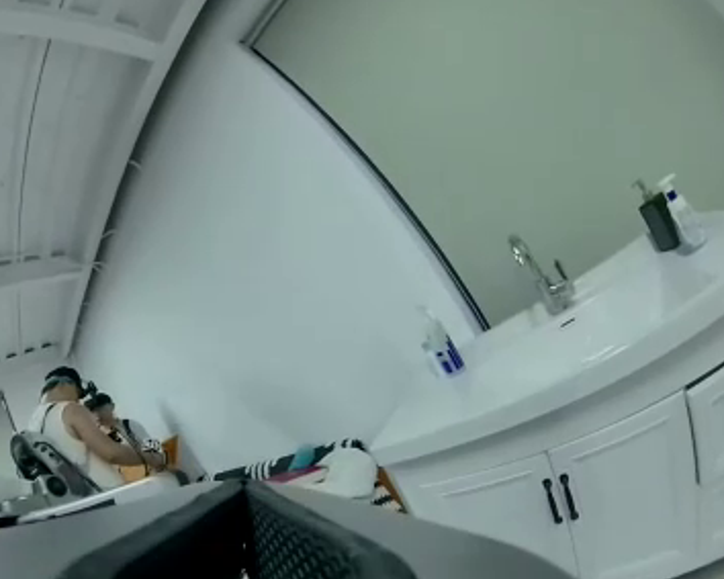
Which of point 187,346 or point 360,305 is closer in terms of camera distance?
point 360,305

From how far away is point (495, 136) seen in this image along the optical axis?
43.31 inches

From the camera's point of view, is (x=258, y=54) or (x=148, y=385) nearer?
(x=258, y=54)

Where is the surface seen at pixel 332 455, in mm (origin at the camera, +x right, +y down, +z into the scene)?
(-95, 719, 1246)

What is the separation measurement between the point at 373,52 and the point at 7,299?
310.8 cm

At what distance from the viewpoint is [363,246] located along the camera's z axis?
1.159 meters

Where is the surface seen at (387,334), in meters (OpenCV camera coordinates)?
(0.098, 0.165, 1.175)

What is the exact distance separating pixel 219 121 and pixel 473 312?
138.7 centimetres

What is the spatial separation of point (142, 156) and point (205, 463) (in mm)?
2142

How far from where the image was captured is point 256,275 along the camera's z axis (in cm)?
135.1

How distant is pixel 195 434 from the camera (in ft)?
5.676

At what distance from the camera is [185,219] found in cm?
146.6

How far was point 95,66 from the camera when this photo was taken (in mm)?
1004

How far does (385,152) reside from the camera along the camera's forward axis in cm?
125.1

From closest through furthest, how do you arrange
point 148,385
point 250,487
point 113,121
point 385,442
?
1. point 250,487
2. point 385,442
3. point 113,121
4. point 148,385

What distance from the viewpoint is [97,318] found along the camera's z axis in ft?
6.805

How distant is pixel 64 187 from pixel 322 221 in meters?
1.732

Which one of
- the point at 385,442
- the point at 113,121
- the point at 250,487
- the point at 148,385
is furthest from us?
the point at 148,385

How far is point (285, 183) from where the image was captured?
48.48 inches

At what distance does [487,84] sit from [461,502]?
128.9cm

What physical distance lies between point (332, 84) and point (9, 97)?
1.537m

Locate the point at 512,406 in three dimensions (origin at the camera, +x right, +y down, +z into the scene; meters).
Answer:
(0.285, 0.201, 0.557)

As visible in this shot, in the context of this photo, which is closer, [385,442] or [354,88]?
[385,442]
